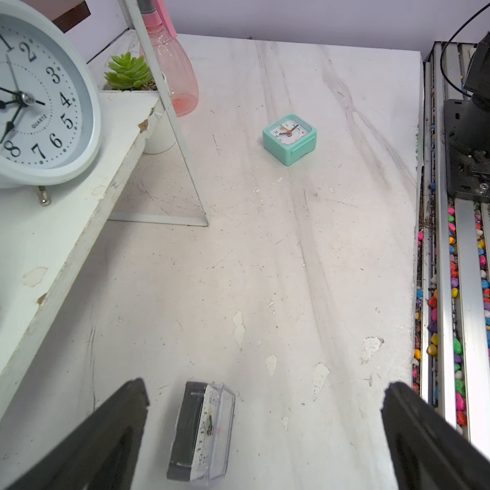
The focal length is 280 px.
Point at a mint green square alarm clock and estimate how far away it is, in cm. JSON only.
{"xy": [289, 135], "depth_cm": 40.9}
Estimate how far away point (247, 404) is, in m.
0.25
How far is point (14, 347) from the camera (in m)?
0.12
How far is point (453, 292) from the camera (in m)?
0.29
